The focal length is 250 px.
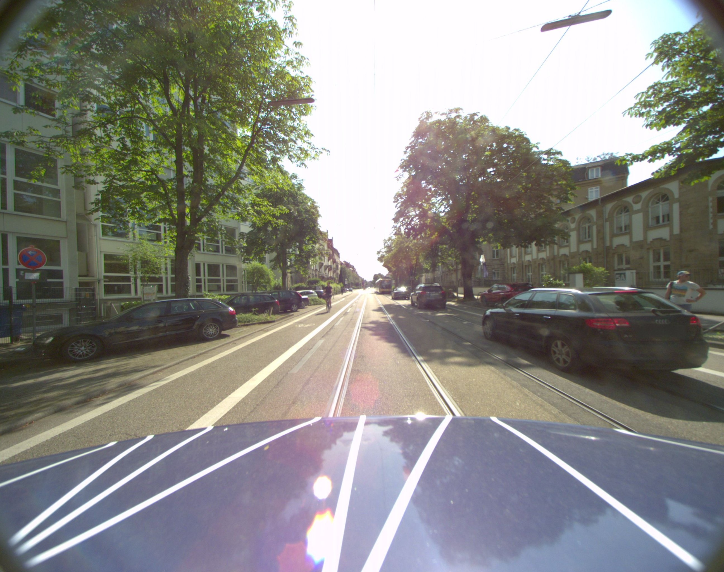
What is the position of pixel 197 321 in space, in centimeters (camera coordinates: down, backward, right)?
(103, -803, -525)

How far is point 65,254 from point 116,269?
1570 cm

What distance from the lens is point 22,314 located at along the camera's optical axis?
8.66 metres

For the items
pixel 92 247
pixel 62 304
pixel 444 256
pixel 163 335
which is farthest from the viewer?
pixel 444 256

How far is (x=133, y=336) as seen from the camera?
272 inches

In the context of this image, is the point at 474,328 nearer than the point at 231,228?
Yes

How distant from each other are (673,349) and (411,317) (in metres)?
10.3

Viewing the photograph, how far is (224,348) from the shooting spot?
7673 mm

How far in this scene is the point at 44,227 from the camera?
11.2 metres

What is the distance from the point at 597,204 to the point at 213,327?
2829 centimetres

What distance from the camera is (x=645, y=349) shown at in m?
3.25

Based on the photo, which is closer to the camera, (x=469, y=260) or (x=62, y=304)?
(x=62, y=304)

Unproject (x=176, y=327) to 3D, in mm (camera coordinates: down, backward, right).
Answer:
(1149, -7609, -5578)

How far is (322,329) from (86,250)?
670 inches

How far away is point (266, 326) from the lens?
38.9 ft

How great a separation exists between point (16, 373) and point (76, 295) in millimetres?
7445

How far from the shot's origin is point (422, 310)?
16340 millimetres

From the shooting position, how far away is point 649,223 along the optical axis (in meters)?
17.3

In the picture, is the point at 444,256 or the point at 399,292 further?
the point at 444,256

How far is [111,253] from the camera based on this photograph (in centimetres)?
1600

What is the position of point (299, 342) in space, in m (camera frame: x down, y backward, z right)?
(1.71, -8.07, -2.02)

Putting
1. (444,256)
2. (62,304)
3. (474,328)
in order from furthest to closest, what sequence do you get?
(444,256) > (62,304) > (474,328)

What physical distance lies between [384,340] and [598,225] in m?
23.5
